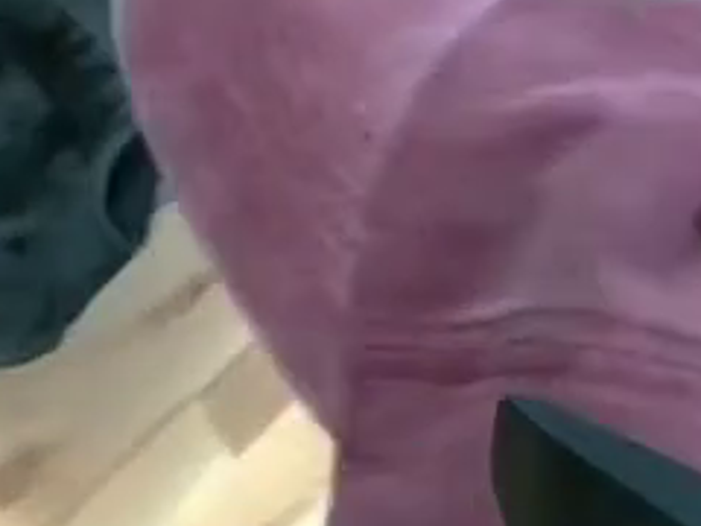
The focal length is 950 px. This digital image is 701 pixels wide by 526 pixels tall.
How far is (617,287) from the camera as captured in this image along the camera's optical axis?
7.08 inches

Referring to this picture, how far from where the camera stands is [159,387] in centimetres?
44.7

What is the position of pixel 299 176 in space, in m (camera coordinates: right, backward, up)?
(-0.011, -0.198, 0.018)

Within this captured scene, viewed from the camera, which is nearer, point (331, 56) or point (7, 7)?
point (331, 56)

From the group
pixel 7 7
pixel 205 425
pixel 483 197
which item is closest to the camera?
pixel 483 197

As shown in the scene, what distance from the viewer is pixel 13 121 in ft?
1.340

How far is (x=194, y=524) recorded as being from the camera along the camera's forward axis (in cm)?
45.1

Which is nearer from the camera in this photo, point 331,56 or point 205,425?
point 331,56

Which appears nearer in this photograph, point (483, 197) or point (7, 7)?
point (483, 197)

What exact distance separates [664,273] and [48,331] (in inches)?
9.61

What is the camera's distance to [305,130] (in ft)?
0.648

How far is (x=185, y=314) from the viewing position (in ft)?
1.521

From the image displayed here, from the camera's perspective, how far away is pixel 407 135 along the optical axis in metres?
0.188

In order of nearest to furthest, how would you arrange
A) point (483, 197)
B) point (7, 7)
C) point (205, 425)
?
point (483, 197) → point (7, 7) → point (205, 425)

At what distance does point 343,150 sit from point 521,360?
5.3cm

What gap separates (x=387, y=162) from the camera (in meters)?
0.189

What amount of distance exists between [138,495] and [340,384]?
10.71 inches

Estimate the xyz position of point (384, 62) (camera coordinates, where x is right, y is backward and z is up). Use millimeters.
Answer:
(6, -194, 40)

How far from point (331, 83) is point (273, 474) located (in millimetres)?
329

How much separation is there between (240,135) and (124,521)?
277mm

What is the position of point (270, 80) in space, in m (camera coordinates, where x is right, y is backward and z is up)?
(-0.018, -0.201, 0.039)

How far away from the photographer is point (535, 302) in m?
0.182

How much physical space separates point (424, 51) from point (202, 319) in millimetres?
300
